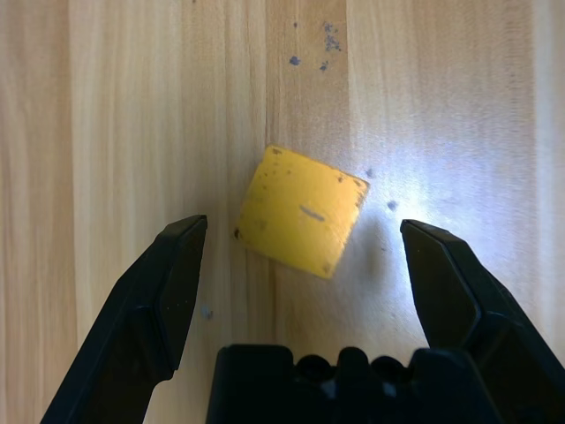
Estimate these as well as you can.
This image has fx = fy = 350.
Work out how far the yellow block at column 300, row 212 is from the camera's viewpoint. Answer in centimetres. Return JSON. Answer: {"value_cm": 12.4}
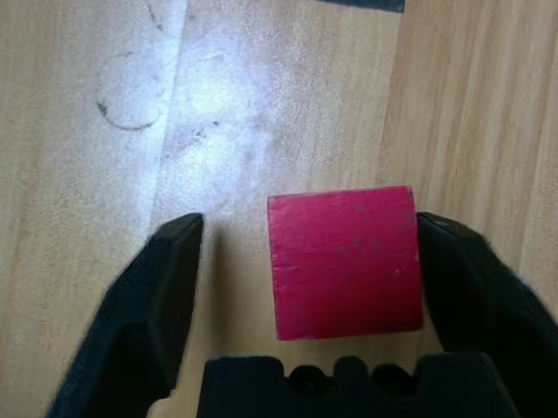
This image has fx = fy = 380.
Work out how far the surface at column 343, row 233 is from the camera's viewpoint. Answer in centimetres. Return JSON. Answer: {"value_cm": 10.1}
